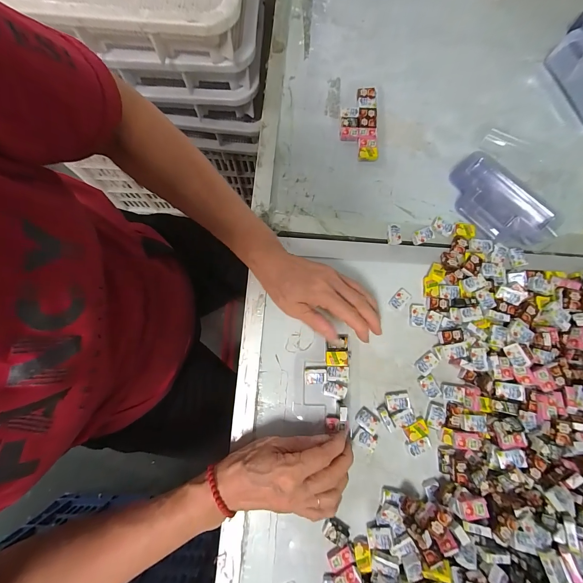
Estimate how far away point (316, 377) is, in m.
0.331
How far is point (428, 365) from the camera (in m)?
0.336
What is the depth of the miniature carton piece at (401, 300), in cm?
35.3
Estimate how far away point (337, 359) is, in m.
0.334
